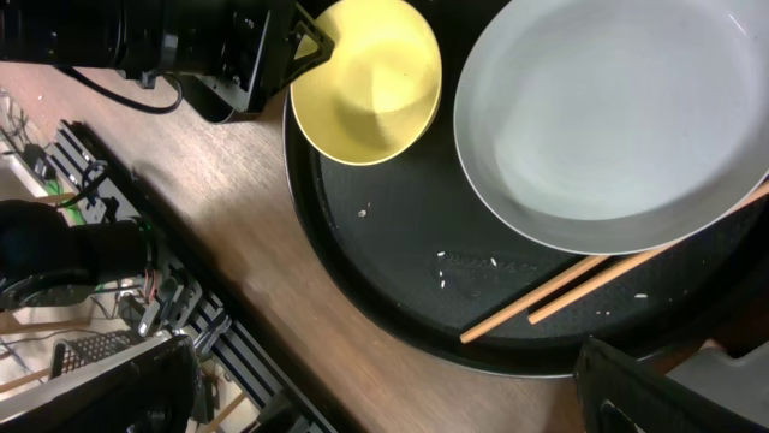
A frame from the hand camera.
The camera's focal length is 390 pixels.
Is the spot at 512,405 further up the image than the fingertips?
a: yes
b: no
b
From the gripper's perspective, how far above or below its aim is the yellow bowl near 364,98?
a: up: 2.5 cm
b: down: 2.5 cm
a
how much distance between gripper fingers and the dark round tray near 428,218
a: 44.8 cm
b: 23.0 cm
b
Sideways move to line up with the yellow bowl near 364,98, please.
Left: 1.6 cm.
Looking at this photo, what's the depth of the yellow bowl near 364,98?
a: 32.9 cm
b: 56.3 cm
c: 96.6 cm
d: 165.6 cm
a
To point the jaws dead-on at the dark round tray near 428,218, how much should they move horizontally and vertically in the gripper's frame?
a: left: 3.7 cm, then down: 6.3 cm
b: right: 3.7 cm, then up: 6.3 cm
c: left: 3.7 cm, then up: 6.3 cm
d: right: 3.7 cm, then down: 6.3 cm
d
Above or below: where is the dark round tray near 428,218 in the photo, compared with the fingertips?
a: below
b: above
b
